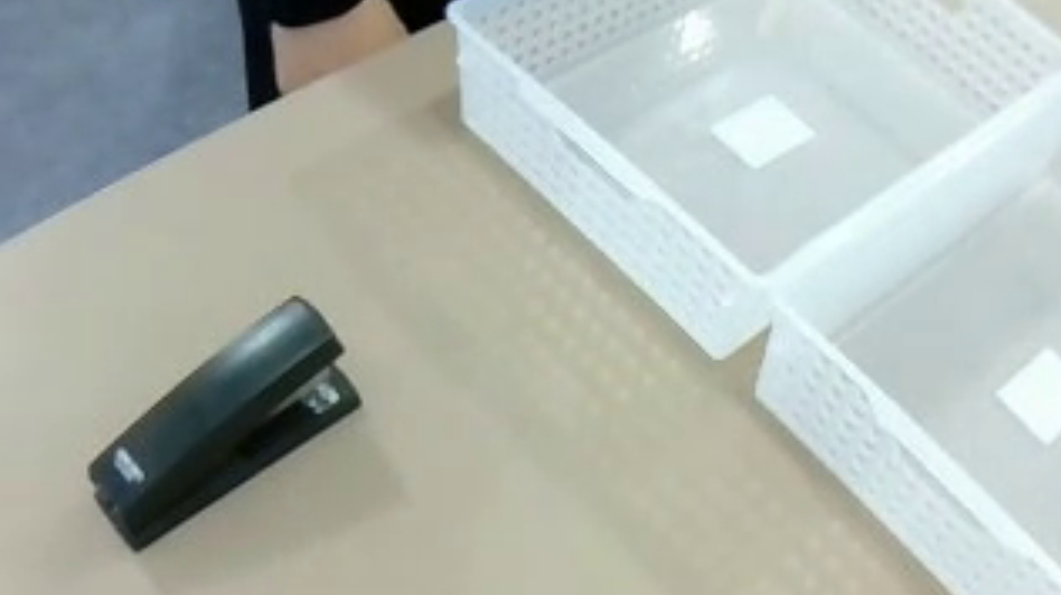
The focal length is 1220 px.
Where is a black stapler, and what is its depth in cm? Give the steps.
Pixel: (270, 388)
Endpoints: (98, 503), (339, 343)
Apparent size = sqrt((339 - 98)^2 + (503 - 343)^2) = 289 px
True size: about 11.5 cm
Distance from the camera = focal length * true size / apparent size = 1220 * 11.5 / 289 = 48.5 cm
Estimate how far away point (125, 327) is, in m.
0.552
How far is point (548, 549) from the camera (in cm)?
50.4
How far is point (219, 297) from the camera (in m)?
0.564
